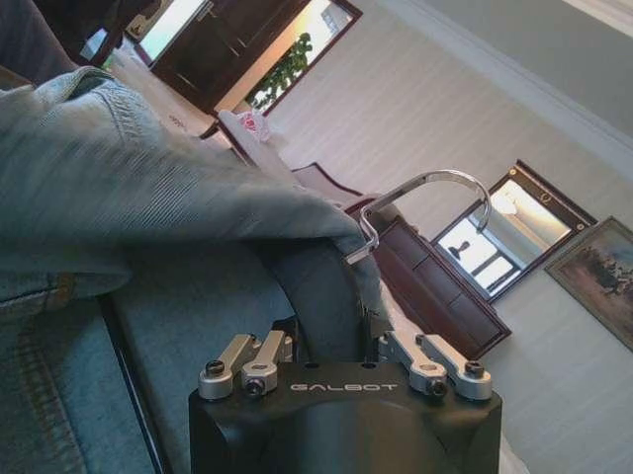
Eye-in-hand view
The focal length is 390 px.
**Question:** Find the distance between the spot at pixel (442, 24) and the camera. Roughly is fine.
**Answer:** 374cm.

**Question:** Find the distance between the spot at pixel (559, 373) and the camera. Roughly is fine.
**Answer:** 287cm.

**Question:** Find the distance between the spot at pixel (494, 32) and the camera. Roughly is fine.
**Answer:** 323cm.

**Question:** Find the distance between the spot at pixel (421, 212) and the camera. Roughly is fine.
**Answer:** 351cm.

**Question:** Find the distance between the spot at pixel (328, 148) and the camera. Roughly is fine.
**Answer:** 403cm.

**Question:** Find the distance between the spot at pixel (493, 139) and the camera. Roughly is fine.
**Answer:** 337cm.

